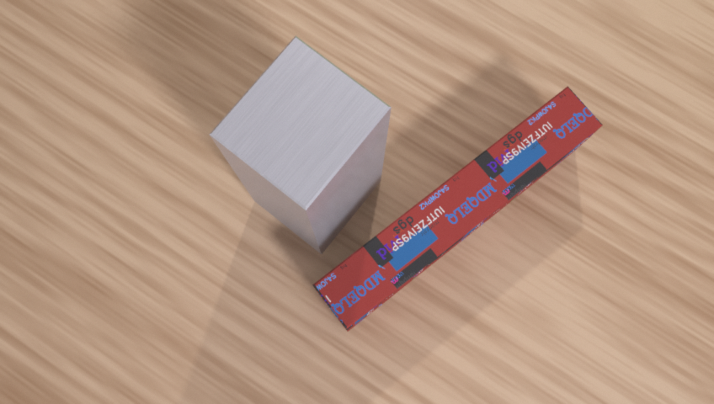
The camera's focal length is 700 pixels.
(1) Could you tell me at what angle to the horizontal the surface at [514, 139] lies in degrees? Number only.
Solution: 0
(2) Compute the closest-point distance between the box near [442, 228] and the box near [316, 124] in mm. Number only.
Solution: 14
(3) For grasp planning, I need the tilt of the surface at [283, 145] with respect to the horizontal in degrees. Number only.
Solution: 0
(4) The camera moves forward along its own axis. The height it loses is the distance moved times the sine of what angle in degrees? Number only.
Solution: 78
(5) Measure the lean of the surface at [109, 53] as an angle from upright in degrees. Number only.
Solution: 90
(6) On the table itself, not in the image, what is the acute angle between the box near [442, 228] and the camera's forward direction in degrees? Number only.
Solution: 52
